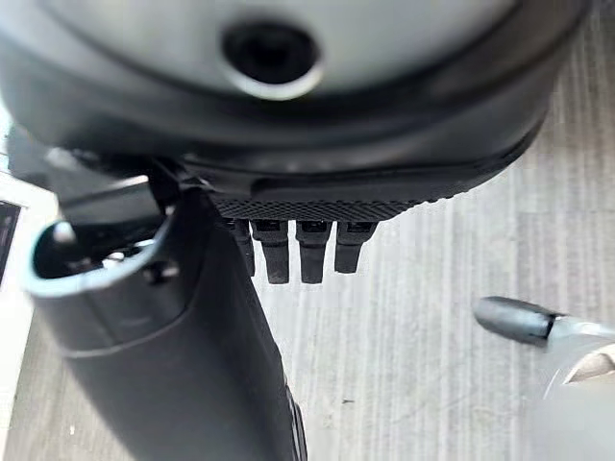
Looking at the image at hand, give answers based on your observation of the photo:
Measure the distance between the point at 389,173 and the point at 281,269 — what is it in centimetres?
11.7

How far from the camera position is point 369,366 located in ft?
2.034

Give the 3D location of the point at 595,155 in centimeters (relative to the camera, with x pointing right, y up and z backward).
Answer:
(51.7, 15.3, -51.3)

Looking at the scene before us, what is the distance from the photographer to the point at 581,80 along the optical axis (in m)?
0.535

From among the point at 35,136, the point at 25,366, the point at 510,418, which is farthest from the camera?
the point at 25,366

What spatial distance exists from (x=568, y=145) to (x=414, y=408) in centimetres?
57.6

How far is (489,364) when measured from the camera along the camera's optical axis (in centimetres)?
53.2

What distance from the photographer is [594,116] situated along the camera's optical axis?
0.520 m

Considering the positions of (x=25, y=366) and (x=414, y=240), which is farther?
(x=25, y=366)

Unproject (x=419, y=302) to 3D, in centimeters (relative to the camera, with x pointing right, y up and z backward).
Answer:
(23.3, -12.7, -59.8)

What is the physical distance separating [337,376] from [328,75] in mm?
690

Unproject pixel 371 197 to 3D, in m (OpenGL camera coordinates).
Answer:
(0.017, 0.011, -0.075)

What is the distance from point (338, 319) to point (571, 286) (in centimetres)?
43.2

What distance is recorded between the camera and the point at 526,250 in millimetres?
538

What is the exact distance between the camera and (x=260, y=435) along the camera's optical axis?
0.222 feet

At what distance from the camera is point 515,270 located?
0.540 m

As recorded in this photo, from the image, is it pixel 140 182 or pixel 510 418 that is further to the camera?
pixel 510 418

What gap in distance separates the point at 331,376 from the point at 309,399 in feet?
0.263

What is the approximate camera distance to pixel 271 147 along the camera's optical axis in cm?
5.6

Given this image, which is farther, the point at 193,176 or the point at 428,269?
the point at 428,269

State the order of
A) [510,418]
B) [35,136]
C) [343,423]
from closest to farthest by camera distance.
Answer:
[35,136]
[510,418]
[343,423]

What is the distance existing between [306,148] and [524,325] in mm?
630

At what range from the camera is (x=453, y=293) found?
576mm
